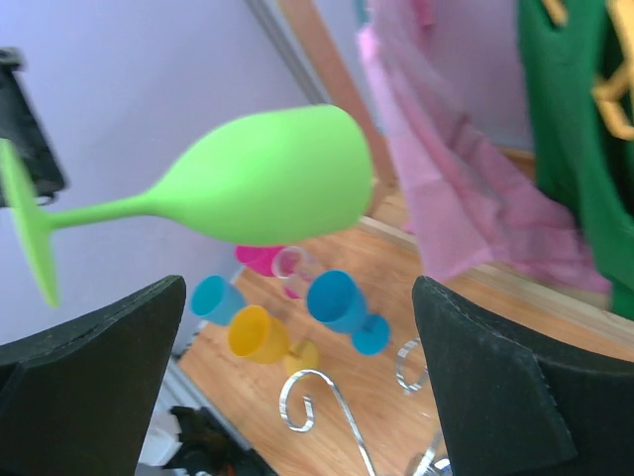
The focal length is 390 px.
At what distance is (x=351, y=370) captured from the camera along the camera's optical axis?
66.2cm

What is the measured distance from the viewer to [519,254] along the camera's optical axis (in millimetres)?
553

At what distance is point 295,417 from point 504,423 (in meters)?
0.653

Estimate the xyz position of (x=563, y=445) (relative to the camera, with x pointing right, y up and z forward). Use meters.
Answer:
(0.042, -0.035, 0.064)

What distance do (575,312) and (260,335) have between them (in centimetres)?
46.6

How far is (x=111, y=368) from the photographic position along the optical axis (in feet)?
0.316

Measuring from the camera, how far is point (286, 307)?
0.801 metres

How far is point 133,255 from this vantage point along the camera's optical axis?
791 millimetres

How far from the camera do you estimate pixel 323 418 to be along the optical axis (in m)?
0.642

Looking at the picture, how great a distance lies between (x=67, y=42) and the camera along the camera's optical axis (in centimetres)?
61.5

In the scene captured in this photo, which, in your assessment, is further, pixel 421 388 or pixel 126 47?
pixel 126 47

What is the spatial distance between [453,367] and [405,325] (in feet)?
1.879

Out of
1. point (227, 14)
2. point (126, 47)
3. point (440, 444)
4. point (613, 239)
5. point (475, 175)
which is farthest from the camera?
point (227, 14)

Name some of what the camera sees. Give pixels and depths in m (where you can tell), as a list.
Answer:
- stem [99, 211]: 0.181 m
- green wine glass [267, 178]

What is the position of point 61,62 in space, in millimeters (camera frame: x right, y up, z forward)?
(-409, 279, 618)

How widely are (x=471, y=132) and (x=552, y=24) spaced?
22.9 centimetres

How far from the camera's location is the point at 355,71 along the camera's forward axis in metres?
0.843

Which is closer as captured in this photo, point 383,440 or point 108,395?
point 108,395
